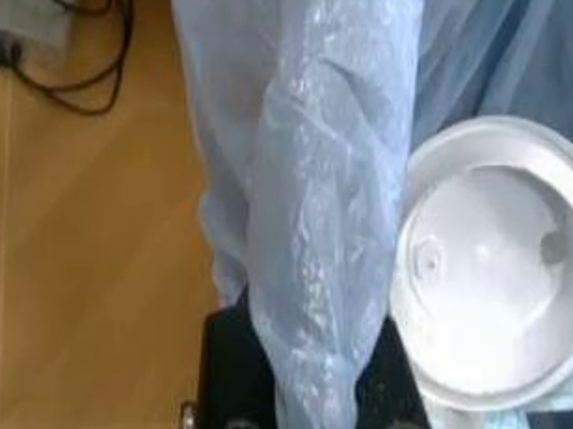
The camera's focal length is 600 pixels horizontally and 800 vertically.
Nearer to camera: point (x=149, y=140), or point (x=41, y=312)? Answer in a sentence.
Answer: That's point (x=41, y=312).
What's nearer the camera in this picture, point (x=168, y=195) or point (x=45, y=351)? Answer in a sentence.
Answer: Point (x=45, y=351) is in front.
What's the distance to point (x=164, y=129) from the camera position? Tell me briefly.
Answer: 100.1cm.
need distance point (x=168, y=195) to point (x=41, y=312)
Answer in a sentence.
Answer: The distance is about 23.9cm.
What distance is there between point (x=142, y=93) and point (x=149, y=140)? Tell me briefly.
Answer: About 6.7cm, straight-line.
